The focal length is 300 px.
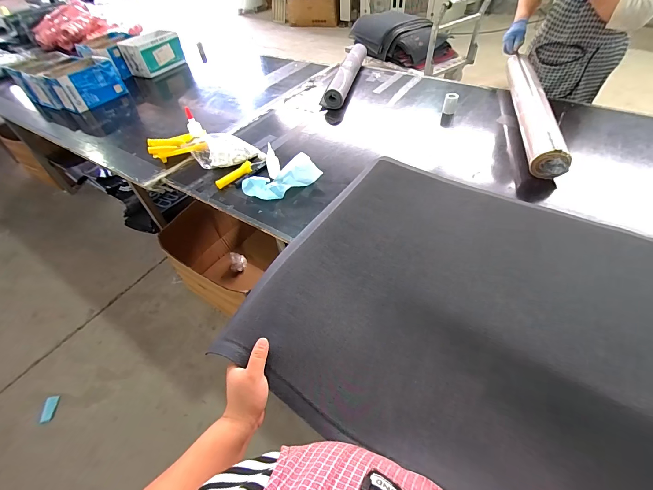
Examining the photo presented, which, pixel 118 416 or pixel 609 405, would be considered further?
pixel 118 416

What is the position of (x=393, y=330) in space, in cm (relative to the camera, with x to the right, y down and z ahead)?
(13.4, 17.0, 59.8)

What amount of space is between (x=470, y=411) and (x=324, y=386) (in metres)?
0.264

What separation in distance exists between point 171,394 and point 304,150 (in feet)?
4.002

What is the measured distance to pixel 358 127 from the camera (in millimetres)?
1306

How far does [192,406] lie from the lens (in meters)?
1.367

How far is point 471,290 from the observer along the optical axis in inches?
26.15

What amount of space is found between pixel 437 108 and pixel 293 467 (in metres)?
1.413

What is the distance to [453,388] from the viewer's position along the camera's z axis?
1.797ft

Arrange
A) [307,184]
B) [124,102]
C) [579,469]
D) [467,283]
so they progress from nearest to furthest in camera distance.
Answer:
1. [579,469]
2. [467,283]
3. [307,184]
4. [124,102]

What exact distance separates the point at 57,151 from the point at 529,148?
254.6 centimetres

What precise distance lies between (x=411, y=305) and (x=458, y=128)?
35.77 inches

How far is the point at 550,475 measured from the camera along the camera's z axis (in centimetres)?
47.1

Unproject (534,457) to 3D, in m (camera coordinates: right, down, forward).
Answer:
(0.335, 0.341, 0.483)

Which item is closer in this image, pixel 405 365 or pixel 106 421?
pixel 405 365

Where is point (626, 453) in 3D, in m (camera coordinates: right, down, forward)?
(0.473, 0.328, 0.474)

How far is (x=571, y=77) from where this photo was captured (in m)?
1.521

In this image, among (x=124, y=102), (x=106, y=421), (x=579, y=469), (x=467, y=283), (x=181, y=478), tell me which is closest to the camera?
(x=181, y=478)

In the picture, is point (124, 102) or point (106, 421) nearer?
point (106, 421)

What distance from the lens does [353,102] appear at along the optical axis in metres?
1.402

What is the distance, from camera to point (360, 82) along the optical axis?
5.094 feet

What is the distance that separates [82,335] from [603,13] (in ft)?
9.620

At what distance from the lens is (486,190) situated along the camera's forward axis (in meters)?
0.924
